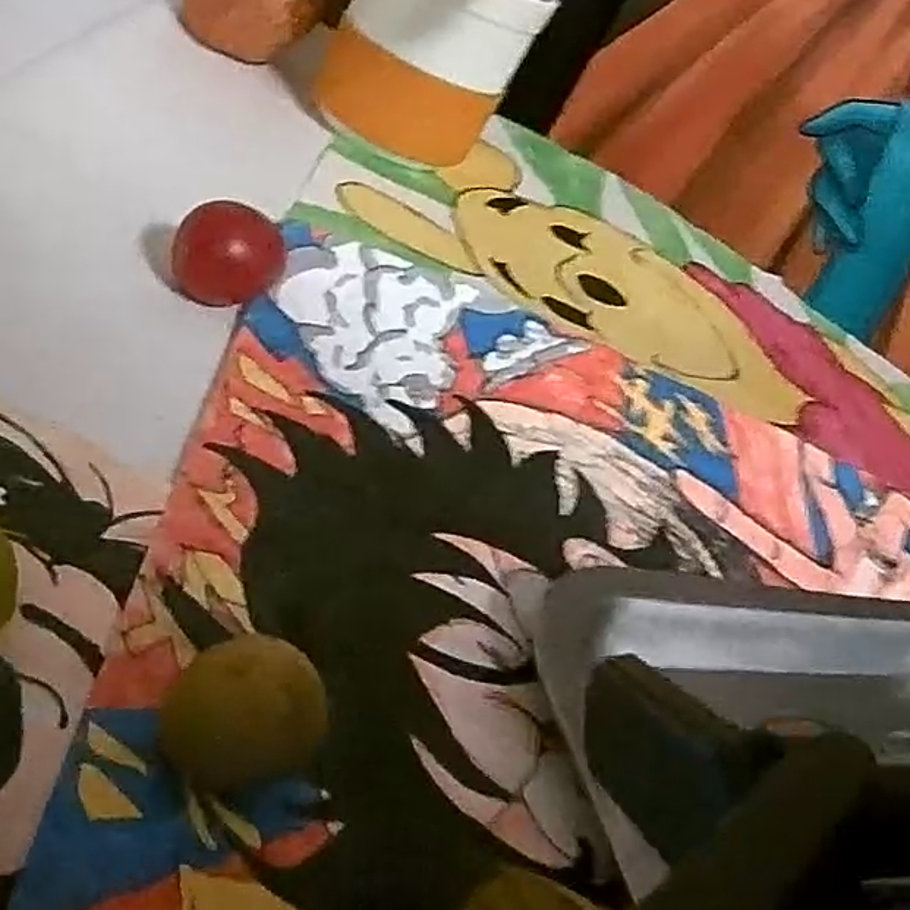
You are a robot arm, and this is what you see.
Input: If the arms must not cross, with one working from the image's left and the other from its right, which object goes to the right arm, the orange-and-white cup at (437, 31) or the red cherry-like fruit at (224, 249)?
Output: the orange-and-white cup
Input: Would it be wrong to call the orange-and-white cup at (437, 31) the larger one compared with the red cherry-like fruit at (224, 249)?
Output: no
